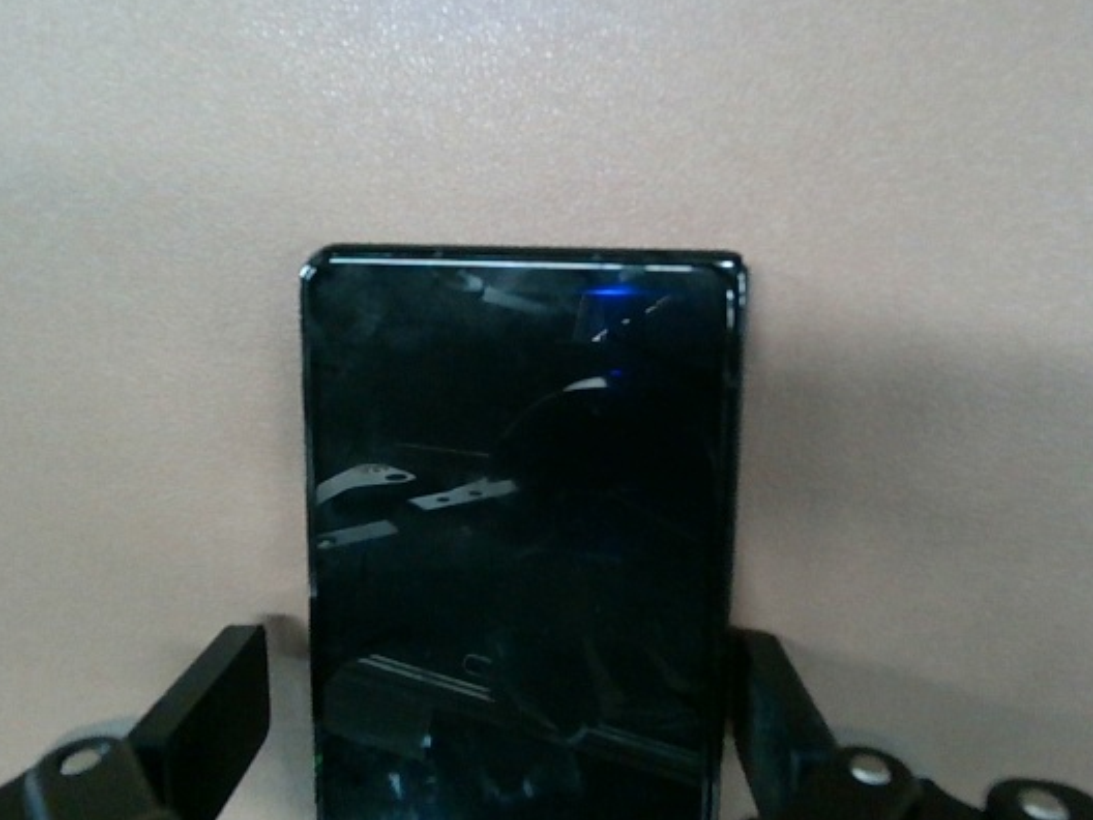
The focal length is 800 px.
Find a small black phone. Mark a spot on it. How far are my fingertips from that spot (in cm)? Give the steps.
Where the fingertips would meet: pixel (507, 651), depth ≈ 16.4 cm
Small black phone: pixel (524, 408), depth ≈ 12.7 cm
Forward = object depth − fingertip depth = 12.7 − 16.4 = -3.7 cm
Right of the fingertips ≈ 0.5 cm
Down from the fingertips ≈ -5.2 cm
Distance = √(forward² + right² + down²) = √((-3.7)² + 0.5² + (-5.2)²) = 6.4 cm
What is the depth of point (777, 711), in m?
0.121
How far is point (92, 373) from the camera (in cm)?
14.5
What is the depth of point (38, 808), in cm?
9.8
